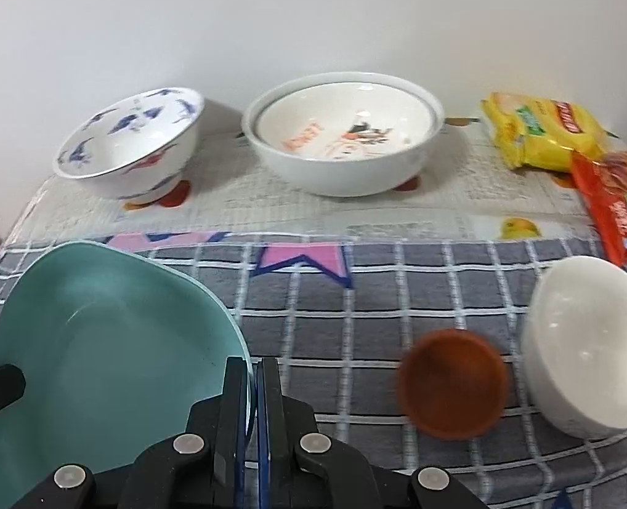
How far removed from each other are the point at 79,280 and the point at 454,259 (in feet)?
0.866

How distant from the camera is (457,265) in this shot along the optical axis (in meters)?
0.289

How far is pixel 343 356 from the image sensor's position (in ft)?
0.828

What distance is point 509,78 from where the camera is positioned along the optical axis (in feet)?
1.358

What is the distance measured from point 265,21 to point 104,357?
39.2cm

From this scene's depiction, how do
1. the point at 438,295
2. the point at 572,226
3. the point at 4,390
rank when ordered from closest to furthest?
the point at 4,390 < the point at 438,295 < the point at 572,226

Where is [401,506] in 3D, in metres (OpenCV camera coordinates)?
(0.020, 0.050, 0.063)

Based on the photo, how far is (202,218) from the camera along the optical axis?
0.363m

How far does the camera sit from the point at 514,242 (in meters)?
0.297

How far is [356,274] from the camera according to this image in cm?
29.3

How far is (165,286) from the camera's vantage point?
0.148 metres

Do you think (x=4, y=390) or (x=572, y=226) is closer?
(x=4, y=390)

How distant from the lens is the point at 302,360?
0.828ft

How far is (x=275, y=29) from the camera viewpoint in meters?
0.384

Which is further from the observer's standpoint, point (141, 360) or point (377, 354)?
point (377, 354)

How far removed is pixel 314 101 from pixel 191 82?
0.157 m

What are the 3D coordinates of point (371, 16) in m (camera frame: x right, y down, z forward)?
(0.077, -0.271, 0.373)

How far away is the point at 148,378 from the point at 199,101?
31.5 cm

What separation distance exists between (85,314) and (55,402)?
0.049 m

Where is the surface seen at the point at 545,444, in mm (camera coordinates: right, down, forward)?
(157, 117, 190)

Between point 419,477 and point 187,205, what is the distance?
36.3cm

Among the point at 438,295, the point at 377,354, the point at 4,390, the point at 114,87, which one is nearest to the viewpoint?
the point at 4,390

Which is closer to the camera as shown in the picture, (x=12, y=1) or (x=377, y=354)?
(x=377, y=354)
